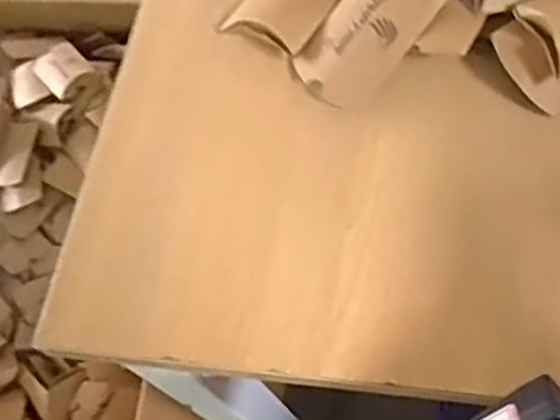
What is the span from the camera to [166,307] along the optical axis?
16.07 inches

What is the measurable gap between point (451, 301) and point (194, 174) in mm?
169

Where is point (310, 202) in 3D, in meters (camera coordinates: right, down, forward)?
(0.019, -0.004, 0.419)

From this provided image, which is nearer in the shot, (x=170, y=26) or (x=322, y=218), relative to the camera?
(x=322, y=218)

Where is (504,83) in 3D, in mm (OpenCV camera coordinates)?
(128, -72, 416)

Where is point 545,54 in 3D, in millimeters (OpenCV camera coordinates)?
(145, -85, 398)

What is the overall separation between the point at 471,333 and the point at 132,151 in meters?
0.227

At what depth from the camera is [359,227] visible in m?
0.404

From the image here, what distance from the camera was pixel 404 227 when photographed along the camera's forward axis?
0.395 metres

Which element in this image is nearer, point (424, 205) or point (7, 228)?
point (424, 205)

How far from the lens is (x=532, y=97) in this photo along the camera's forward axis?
405 mm

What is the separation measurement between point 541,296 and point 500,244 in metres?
0.035

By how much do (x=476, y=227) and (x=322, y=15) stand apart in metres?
0.159

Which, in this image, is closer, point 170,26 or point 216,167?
point 216,167

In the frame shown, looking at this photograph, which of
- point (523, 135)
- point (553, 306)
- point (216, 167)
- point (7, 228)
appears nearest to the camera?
point (553, 306)

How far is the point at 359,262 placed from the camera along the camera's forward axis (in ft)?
1.299

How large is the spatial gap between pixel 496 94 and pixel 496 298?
0.396 ft

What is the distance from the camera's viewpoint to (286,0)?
0.465 metres

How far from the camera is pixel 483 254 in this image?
37.6 cm

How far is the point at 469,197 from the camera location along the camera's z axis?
391mm

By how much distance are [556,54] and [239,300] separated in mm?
217

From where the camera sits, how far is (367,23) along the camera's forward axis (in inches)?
17.26

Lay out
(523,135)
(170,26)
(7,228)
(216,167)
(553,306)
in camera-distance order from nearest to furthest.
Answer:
(553,306) → (523,135) → (216,167) → (170,26) → (7,228)
